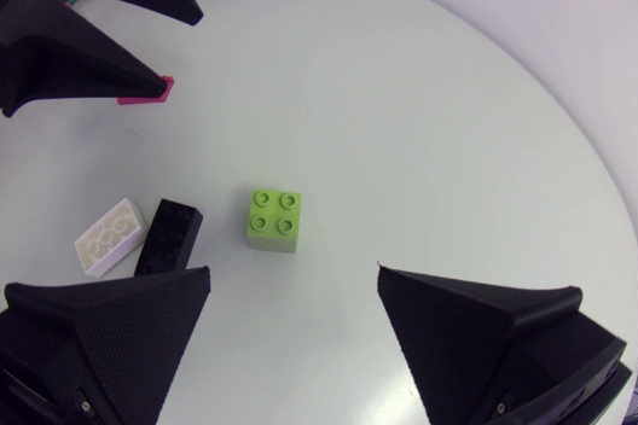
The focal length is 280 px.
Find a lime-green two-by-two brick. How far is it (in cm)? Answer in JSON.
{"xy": [276, 222], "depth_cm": 16.7}
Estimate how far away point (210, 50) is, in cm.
28.2
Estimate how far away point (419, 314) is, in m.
0.078
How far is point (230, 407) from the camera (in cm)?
15.3
